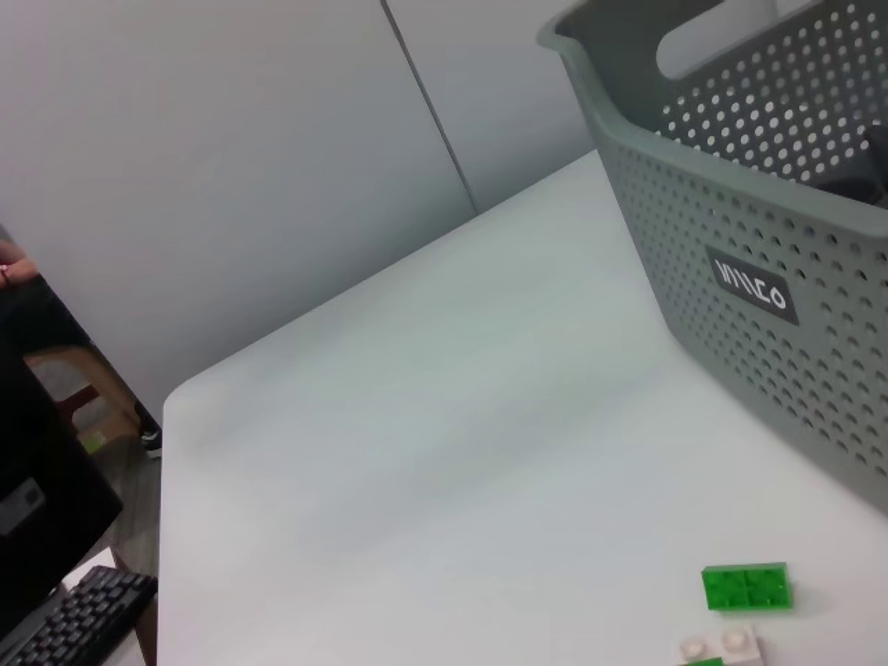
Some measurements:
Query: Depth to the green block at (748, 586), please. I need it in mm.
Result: It's roughly 338 mm from the lens.
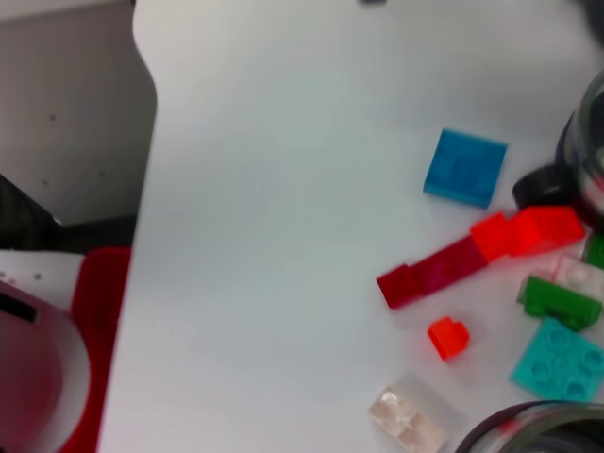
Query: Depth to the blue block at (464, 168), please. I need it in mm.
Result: It's roughly 279 mm from the lens.
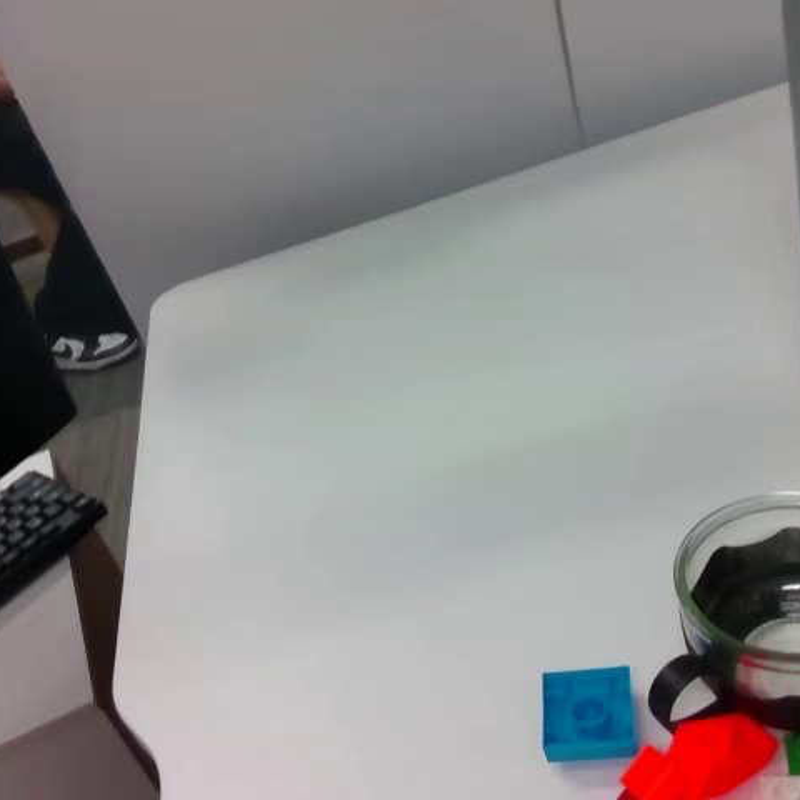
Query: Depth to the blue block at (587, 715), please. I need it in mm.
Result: It's roughly 355 mm from the lens.
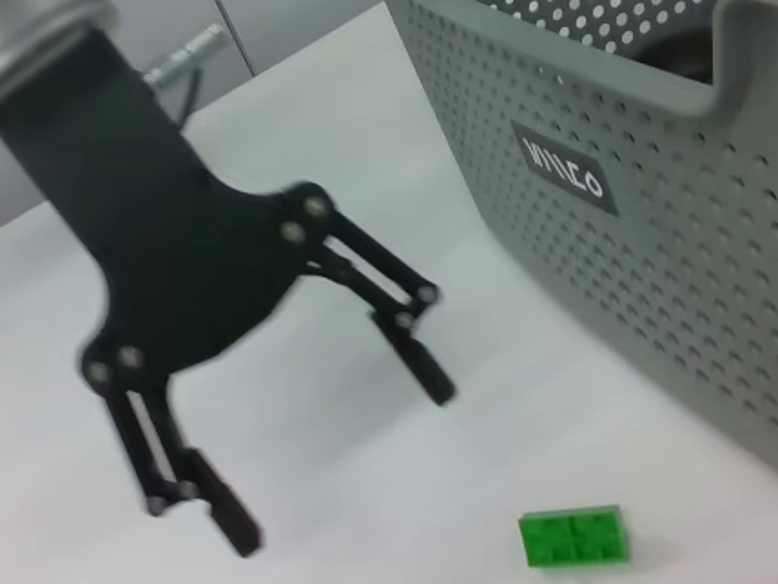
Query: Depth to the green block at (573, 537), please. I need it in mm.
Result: It's roughly 360 mm from the lens.
